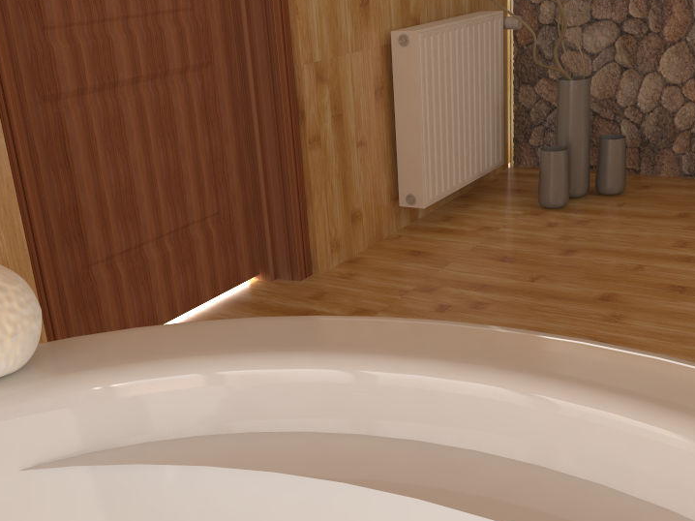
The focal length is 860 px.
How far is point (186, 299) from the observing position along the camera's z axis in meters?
2.46

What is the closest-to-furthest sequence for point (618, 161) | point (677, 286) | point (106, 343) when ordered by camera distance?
point (106, 343) → point (677, 286) → point (618, 161)

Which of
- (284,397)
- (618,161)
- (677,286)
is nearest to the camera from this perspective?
(284,397)

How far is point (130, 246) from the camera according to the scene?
2.26m

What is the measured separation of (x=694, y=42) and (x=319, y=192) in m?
1.65

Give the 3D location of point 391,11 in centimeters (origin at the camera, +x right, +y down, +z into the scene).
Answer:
(15, -83, 291)

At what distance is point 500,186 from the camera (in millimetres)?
3607

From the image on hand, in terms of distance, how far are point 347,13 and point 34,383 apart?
230 cm

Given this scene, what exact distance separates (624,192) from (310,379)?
9.98 feet

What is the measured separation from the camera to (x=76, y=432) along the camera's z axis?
573 millimetres

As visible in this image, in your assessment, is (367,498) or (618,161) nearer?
(367,498)

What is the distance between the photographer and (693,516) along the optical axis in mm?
468

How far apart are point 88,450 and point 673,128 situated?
10.8 feet

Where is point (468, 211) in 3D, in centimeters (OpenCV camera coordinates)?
(46, -19, 330)

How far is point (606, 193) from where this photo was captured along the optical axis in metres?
3.35

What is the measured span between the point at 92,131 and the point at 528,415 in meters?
1.80

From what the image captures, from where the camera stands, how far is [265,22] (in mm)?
2459

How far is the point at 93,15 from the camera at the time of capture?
2071 mm

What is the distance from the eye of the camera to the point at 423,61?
2.87 m

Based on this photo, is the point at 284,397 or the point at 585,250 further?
the point at 585,250

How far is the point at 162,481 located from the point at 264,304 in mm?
1951

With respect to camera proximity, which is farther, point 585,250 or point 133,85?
point 585,250

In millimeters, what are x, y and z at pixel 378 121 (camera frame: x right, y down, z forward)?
(106, -470, 2930)
